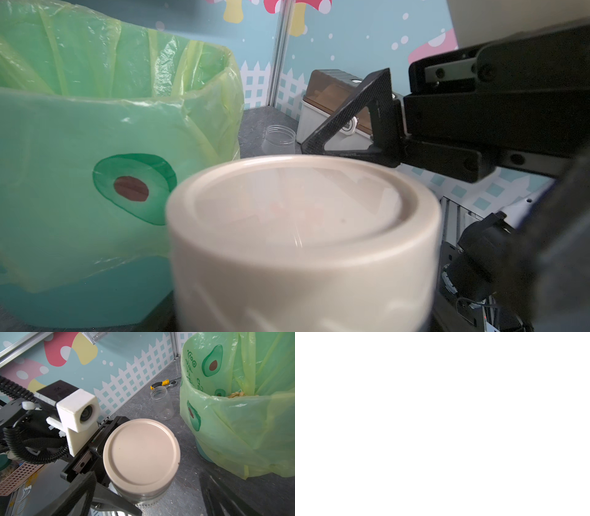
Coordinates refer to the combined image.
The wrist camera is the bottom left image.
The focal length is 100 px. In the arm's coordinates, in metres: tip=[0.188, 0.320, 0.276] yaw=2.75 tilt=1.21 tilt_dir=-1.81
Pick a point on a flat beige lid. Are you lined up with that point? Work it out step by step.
Flat beige lid: pixel (140, 453)
Spot straight below the gripper: (145, 479)
Gap right in the image: about -0.005 m
Gap up in the image: about 0.024 m
Image right, in the arm's axes = (cos(yaw), sin(yaw)) = (cos(2.75), sin(2.75)) = (-0.924, 0.382)
Image up, in the arm's axes = (-sin(yaw), cos(yaw)) = (-0.382, -0.924)
Move = gap right * image right + gap up * image up = -0.005 * (-0.924, 0.382) + 0.024 * (-0.382, -0.924) = (-0.005, -0.024) m
Target = tip + move = (0.188, 0.320) + (-0.005, -0.024) = (0.183, 0.296) m
Distance to move = sqrt((-0.005)^2 + (-0.024)^2) = 0.025 m
Lined up (within 0.02 m)? 0.025 >= 0.02, so no
